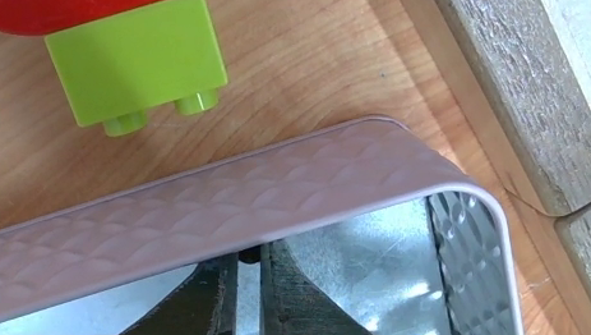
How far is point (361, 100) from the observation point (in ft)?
0.492

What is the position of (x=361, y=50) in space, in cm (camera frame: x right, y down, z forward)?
(1.7, -3.0, 14.5)

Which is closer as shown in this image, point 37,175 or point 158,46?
point 158,46

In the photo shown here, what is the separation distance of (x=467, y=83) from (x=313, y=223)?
5.8cm

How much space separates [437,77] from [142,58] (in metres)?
0.082

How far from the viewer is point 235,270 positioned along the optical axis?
110 mm

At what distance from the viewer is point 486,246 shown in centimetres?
12.0

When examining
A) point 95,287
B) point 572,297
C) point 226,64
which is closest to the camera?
point 95,287

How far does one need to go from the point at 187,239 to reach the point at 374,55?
71 mm

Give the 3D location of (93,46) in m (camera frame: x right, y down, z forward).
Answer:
(-0.039, -0.023, 0.103)

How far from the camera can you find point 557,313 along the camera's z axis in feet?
0.611

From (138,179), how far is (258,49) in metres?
0.047

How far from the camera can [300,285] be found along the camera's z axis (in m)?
0.103

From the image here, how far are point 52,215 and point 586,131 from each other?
13.5cm

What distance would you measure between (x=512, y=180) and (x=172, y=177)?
9.1cm

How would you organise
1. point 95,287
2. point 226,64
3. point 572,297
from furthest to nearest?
point 572,297, point 226,64, point 95,287

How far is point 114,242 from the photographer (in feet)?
0.385

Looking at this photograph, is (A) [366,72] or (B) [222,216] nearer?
(B) [222,216]

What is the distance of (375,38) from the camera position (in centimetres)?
14.5

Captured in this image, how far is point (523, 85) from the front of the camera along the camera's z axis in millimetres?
128

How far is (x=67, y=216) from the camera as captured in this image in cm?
14.1

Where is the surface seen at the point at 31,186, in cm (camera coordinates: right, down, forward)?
(-7.0, 0.5, 14.1)

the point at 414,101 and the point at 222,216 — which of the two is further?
the point at 414,101
